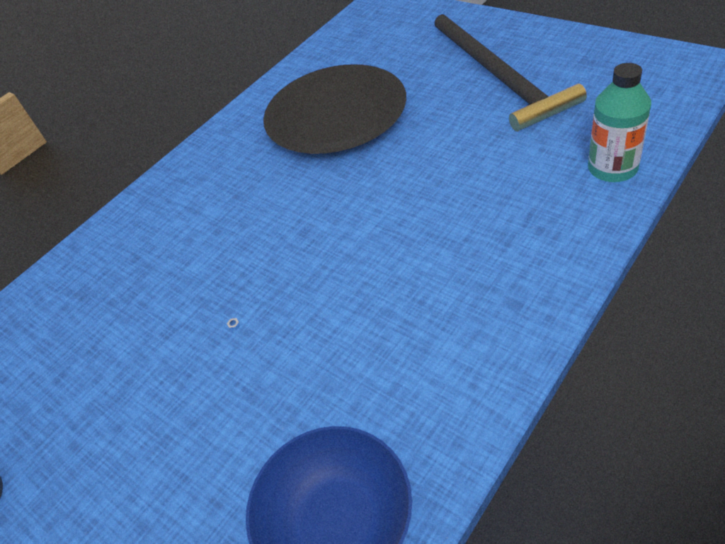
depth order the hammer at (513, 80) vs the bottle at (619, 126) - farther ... the hammer
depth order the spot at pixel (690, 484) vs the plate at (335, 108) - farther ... the spot at pixel (690, 484)
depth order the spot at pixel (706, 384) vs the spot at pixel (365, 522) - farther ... the spot at pixel (706, 384)
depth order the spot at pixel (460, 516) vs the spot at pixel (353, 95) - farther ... the spot at pixel (353, 95)
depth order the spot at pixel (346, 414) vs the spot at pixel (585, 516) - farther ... the spot at pixel (585, 516)
